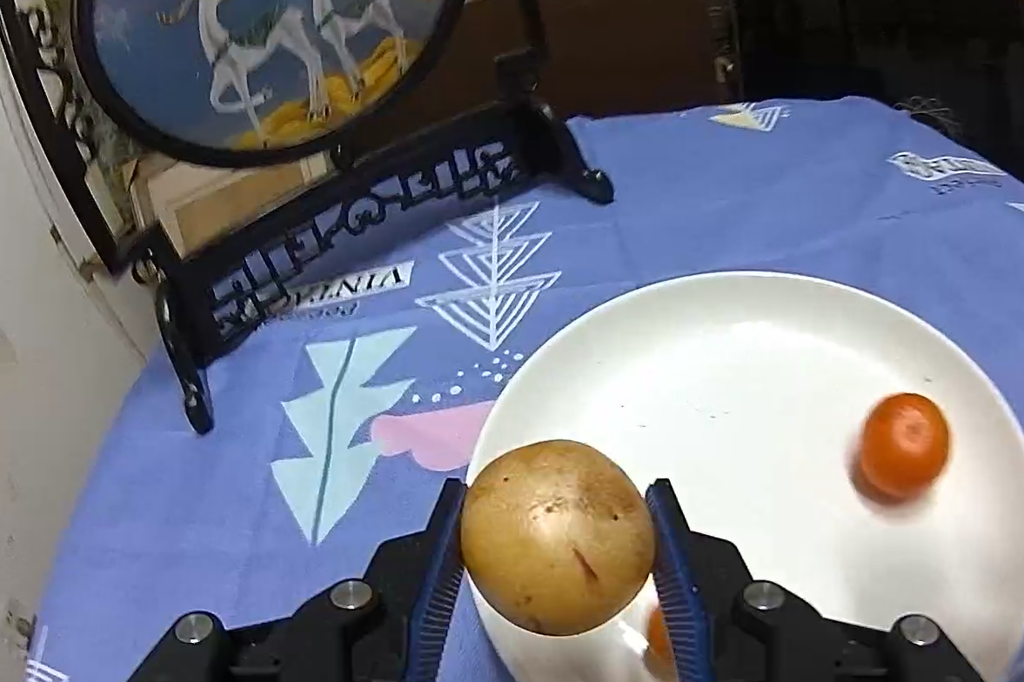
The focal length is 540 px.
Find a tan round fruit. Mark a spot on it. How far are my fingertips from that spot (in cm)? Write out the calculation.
Where the fingertips would meet: at (554, 501), depth ≈ 13.1 cm
Tan round fruit: at (555, 526), depth ≈ 9.5 cm
Ahead = object depth − fingertip depth = 9.5 − 13.1 = -3.6 cm
Right of the fingertips ≈ 0.0 cm
Down from the fingertips ≈ -0.5 cm
Total distance = √(ahead² + right² + down²) = √((-3.6)² + 0.0² + (-0.5)²) = 3.6 cm
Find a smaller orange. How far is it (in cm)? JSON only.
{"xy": [903, 451], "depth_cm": 18.2}
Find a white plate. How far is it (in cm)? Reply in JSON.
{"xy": [739, 389], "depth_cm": 26.0}
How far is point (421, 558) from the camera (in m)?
0.088
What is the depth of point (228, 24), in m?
0.263
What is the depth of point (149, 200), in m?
1.015
